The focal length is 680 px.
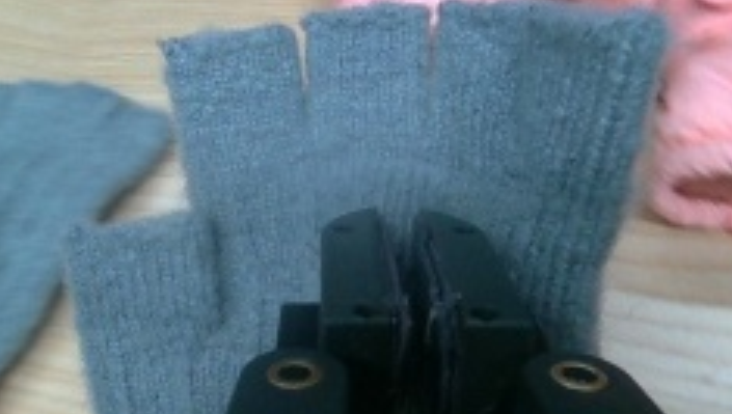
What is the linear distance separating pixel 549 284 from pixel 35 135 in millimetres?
193

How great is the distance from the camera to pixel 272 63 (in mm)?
110

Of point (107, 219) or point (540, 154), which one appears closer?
point (540, 154)

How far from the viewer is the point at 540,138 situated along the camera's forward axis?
0.098 metres

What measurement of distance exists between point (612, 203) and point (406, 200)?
3.0cm

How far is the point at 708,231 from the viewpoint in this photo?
7.46 inches

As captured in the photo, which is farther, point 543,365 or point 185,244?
point 185,244

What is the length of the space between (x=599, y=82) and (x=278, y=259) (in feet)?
0.183

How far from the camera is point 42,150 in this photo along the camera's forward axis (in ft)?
0.729

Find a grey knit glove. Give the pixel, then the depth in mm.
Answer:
(403, 132), 108 mm

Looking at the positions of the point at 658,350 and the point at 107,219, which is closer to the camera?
the point at 658,350

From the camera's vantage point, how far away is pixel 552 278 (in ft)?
0.321

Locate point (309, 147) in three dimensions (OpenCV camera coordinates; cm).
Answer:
(-0.9, -1.0, 11.2)

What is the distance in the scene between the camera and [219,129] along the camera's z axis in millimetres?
111

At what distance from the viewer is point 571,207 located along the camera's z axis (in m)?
0.097

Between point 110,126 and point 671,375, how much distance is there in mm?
184

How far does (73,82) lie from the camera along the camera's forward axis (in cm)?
25.3

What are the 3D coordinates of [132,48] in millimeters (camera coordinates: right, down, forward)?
(-90, -61, 260)
